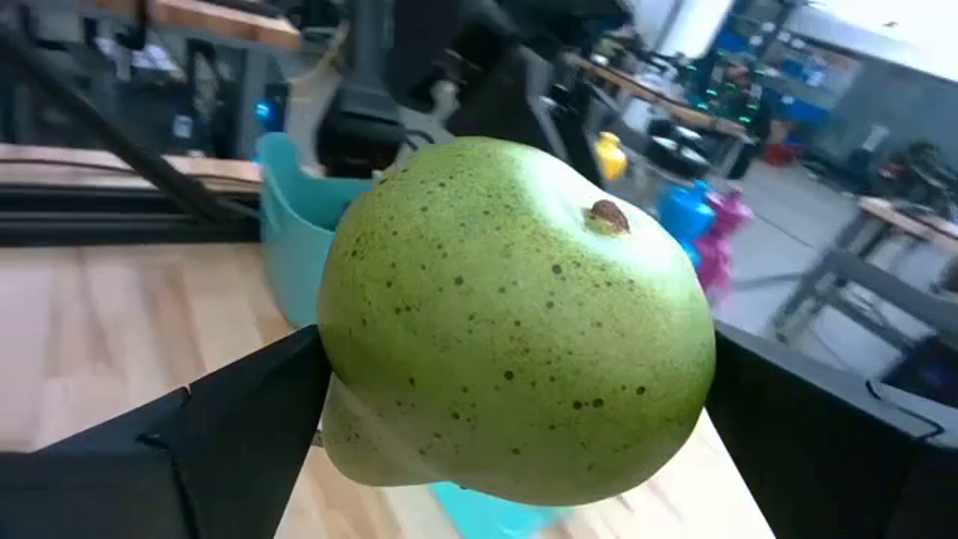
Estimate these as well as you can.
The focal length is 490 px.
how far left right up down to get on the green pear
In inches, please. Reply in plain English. Centering the claw on the green pear means moving it 0.2 inches to the left and 0.7 inches up.
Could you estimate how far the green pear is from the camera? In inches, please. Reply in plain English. The estimated depth of the green pear from the camera is 3.1 inches.
